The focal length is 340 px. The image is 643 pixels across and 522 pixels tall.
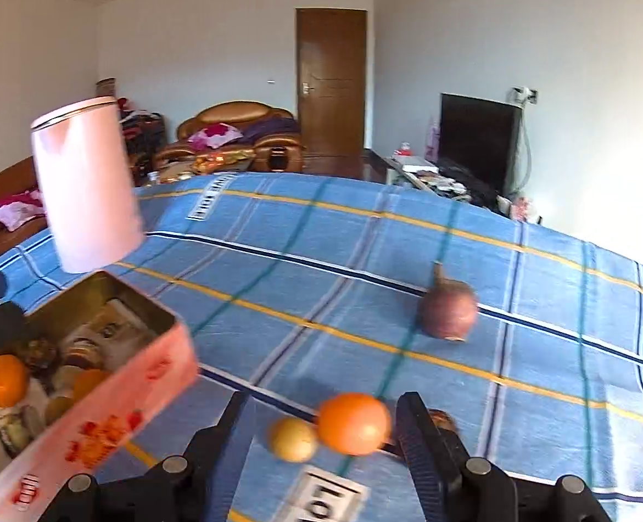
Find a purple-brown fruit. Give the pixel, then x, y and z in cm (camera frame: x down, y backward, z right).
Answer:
(447, 312), at (3.6, -23.5, 9.3)

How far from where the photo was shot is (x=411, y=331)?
10.19 inches

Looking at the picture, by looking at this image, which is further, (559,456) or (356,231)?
(356,231)

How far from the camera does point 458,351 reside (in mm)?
236

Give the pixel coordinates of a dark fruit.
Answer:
(441,420)

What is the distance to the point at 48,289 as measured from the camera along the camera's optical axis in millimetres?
326

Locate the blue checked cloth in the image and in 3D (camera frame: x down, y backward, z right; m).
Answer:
(375, 264), at (0.003, -0.326, 0.052)

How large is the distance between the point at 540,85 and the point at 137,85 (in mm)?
4271

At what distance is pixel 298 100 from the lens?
3.988 m

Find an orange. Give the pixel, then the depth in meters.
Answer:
(354, 424), 0.158 meters

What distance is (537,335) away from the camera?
247 millimetres

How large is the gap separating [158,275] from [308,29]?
436.0 cm

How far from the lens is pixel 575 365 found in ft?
0.699

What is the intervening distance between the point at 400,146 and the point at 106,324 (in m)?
3.334

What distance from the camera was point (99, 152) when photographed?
0.329m

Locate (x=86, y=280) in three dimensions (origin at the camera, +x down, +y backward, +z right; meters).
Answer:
(0.010, -0.260, -0.219)

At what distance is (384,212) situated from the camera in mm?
360

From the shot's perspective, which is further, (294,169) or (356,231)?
(294,169)

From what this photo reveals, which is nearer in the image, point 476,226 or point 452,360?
point 452,360

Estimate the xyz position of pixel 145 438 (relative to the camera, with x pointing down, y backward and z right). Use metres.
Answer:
(0.107, -0.169, -0.112)

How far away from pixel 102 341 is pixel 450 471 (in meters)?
0.289

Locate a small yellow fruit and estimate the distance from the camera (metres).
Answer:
(294, 439), 0.157 metres

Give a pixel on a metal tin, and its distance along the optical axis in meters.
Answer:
[139, 374], 0.172 meters
